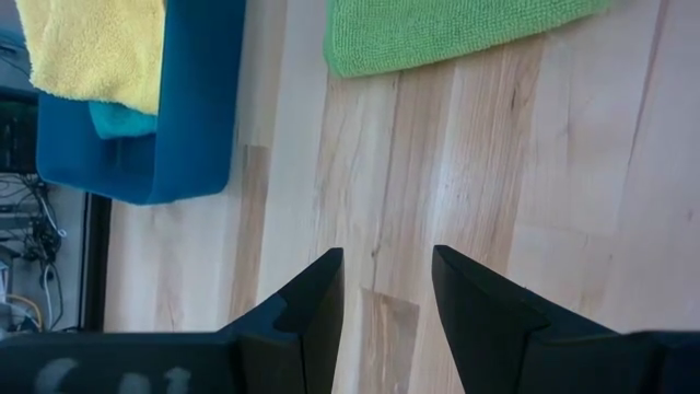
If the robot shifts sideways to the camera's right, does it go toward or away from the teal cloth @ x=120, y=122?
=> away from
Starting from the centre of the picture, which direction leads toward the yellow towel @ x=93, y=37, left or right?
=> left
